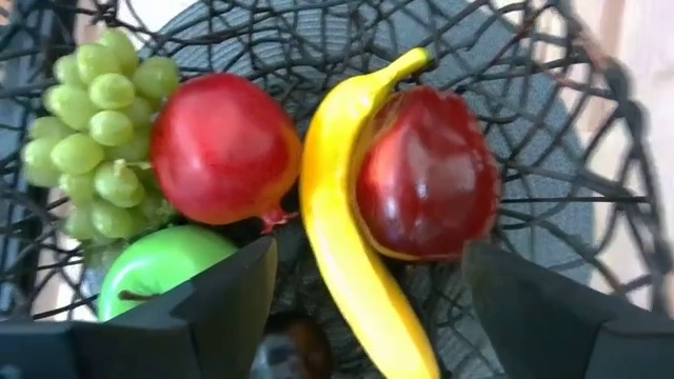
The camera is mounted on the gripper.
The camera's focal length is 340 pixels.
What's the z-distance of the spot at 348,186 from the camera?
From the viewpoint of this photo, the spot at 348,186 is 187 mm away.
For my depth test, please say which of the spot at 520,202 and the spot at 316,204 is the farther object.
Of the spot at 520,202 and the spot at 316,204, the more distant from the viewpoint is the spot at 520,202.
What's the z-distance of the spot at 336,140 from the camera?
The camera sees the spot at 336,140 at a depth of 187 mm.
